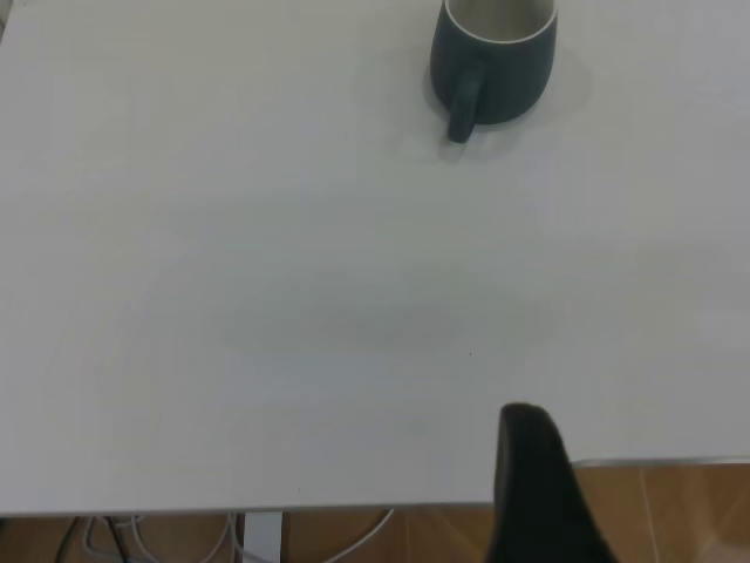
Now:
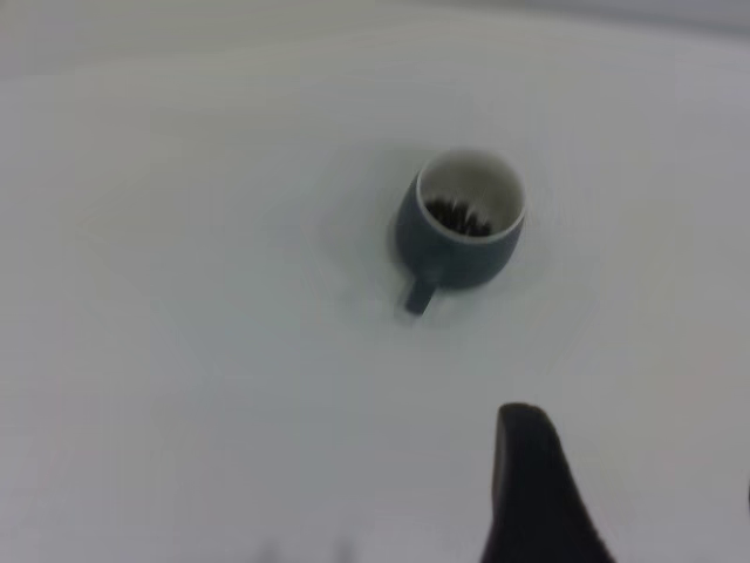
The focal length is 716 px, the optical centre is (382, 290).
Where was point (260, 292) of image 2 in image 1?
[306, 146]
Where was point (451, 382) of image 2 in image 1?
[502, 206]
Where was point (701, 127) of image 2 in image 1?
out of view
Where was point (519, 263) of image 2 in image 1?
[556, 96]
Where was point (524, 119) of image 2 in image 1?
out of view
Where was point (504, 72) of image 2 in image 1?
out of view
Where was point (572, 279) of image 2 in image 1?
[612, 105]
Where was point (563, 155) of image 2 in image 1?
out of view
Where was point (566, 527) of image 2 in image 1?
on the gripper
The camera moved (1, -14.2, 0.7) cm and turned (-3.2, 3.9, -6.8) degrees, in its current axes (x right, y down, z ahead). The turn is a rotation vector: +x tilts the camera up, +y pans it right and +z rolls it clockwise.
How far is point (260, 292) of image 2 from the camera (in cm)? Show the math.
In image 1: (306, 146)
Lens distortion: small
Corrected for the turn = (306, 146) rotated by (3.2, -3.9, 6.8) degrees = (275, 91)
Parallax in y = 91 − 292 = -201 px
Pixels from centre = 91 − 290 = -199 px
Depth = (focal length × move down − pixels from centre × move ahead) / parallax = (716 × (-14.2) − (-199) × 0.7) / (-201) = (-10167.2 − (-139.3)) / (-201) = -10027.9 / (-201) = 49.9 cm
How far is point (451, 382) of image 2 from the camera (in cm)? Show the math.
In image 1: (502, 206)
Lens distortion: small
Corrected for the turn = (502, 206) rotated by (3.2, -3.9, 6.8) degrees = (465, 178)
Parallax in y = 178 − 382 = -204 px
Pixels from centre = 178 − 290 = -112 px
Depth = (focal length × move down − pixels from centre × move ahead) / parallax = (716 × (-14.2) − (-112) × 0.7) / (-204) = (-10167.2 − (-78.4)) / (-204) = -10088.8 / (-204) = 49.5 cm
